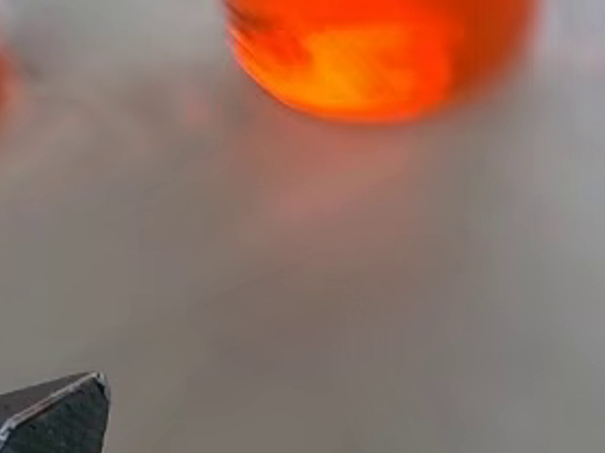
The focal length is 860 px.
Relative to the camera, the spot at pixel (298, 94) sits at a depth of 220 millimetres.
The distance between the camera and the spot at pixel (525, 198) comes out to 187 millimetres.
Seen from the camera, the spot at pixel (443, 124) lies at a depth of 211 millimetres.
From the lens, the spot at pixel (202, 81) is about 235 millimetres away.
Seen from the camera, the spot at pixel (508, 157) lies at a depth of 198 millimetres.
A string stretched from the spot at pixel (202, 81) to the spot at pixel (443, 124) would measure 66 millimetres.
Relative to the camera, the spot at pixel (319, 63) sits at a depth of 213 millimetres.
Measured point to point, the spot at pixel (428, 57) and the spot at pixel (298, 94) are 33 millimetres apart.
